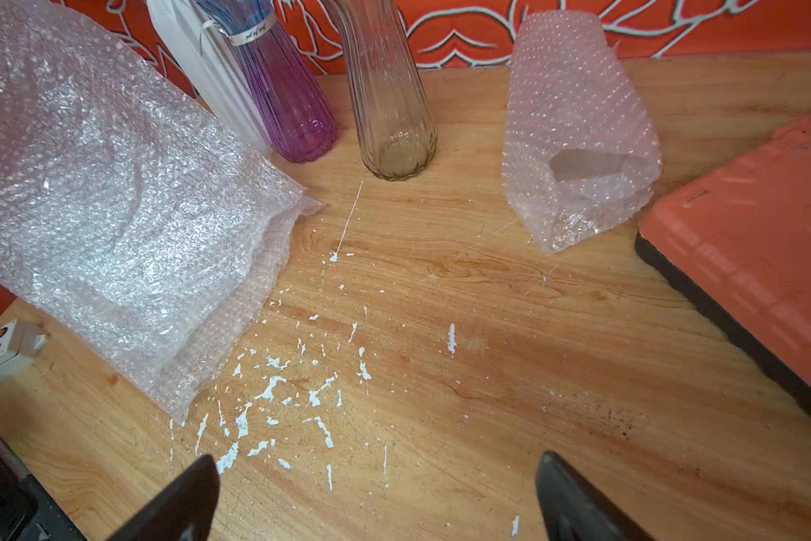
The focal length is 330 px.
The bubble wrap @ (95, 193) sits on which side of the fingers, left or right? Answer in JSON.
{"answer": "left"}

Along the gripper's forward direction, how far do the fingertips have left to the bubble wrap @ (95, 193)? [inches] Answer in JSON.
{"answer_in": 10.5}

